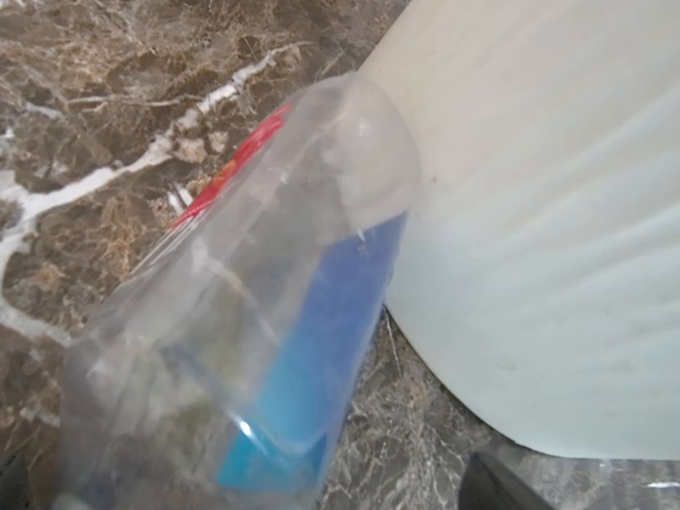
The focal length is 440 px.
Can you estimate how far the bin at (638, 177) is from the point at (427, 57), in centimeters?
about 7.4 cm
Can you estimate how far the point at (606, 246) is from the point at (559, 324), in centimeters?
about 2.8 cm
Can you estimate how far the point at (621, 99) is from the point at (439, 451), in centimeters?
about 12.5 cm
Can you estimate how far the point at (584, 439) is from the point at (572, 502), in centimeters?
about 5.1 cm
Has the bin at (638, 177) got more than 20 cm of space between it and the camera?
no
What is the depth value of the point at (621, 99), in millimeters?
about 118 mm
